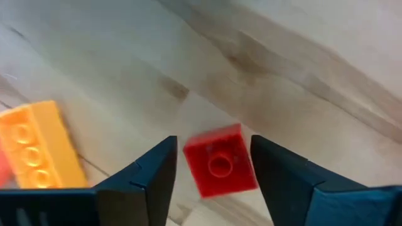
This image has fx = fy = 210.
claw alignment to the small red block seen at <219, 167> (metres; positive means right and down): [0.000, 0.010]
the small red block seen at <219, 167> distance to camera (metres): 0.110
